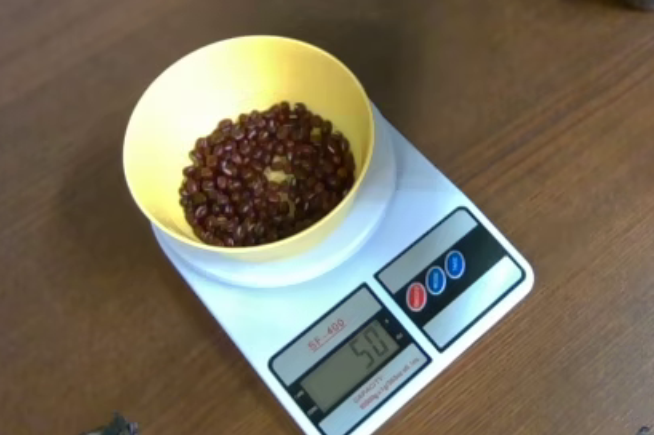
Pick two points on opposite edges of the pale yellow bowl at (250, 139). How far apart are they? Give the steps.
Actual size ≈ 11.8 cm
Edges: (133, 111), (364, 177)
Size in the image = sqrt((364 - 133)^2 + (177 - 111)^2) = 240 px
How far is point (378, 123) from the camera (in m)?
0.304
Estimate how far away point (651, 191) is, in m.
0.329
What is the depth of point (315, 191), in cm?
27.7
